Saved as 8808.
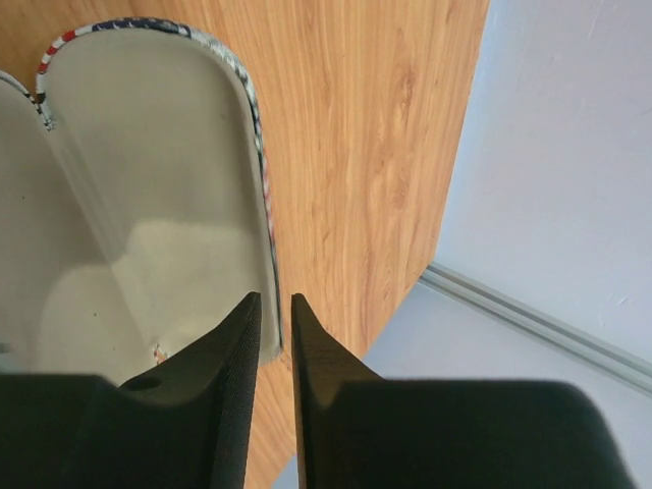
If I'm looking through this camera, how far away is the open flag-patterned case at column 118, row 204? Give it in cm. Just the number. 13.3
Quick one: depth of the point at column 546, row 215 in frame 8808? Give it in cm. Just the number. 53.7
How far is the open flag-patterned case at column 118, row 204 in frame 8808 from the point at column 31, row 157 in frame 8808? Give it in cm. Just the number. 2.7
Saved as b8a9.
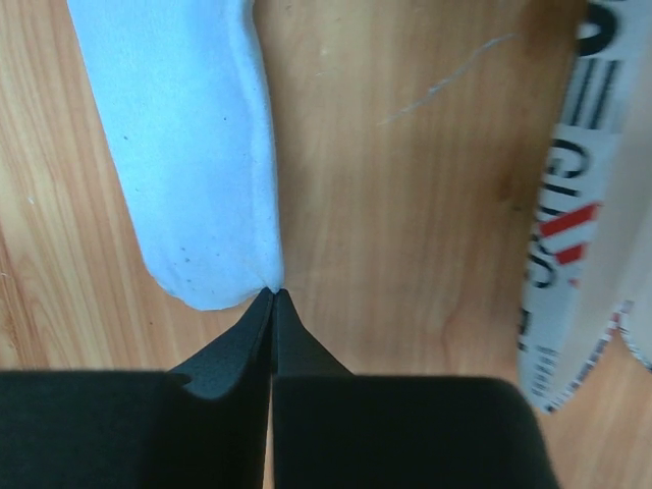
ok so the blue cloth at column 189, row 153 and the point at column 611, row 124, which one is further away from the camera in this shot blue cloth at column 189, row 153
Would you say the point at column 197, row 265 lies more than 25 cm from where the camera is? no
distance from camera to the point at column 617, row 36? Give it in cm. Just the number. 9.1
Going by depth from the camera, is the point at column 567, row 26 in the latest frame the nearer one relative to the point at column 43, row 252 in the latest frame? yes
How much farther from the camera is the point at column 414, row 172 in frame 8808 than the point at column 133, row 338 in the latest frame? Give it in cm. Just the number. 25.0
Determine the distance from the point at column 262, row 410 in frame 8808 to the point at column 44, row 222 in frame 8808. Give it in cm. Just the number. 28.4
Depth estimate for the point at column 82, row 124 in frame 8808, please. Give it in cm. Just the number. 11.6
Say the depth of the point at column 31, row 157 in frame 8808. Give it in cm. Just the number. 11.6
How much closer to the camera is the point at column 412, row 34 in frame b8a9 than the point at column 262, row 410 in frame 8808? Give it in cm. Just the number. 23.3
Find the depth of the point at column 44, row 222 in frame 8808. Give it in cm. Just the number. 12.8
